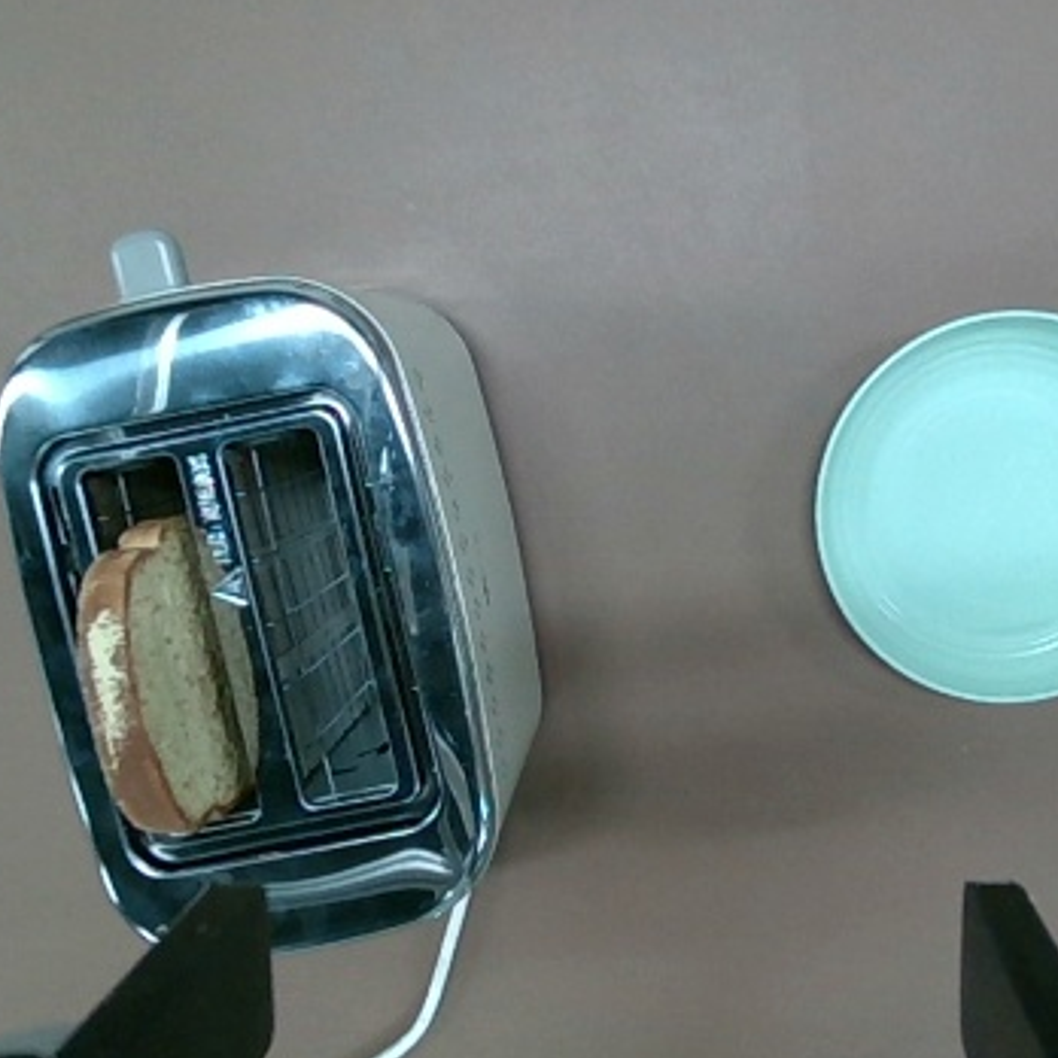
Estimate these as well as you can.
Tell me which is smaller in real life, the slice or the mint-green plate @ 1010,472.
The slice
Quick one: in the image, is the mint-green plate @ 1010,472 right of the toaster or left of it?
Right
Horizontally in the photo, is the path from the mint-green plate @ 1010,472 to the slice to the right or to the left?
Left
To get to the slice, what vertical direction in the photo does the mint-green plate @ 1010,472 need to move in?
Down
